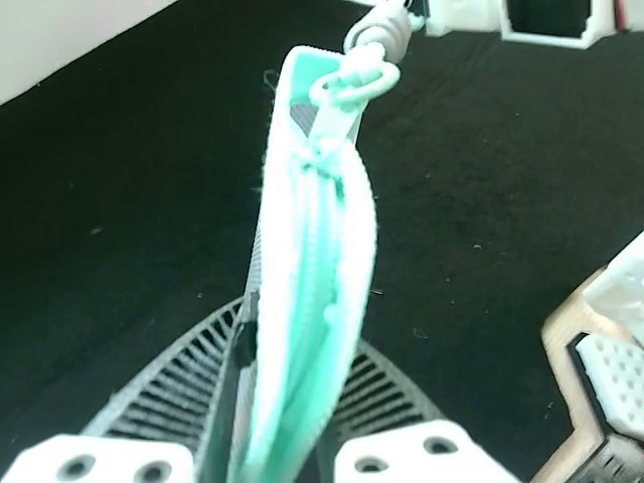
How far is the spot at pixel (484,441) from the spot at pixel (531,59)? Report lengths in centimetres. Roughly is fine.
roughly 42 cm
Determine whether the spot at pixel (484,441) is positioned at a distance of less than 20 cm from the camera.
no
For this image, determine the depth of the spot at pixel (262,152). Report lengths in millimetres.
roughly 482 mm
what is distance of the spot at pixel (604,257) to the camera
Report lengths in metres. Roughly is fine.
roughly 0.36 m
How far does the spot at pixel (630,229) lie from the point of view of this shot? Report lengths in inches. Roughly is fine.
roughly 14 in
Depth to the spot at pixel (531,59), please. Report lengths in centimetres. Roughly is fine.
roughly 51 cm
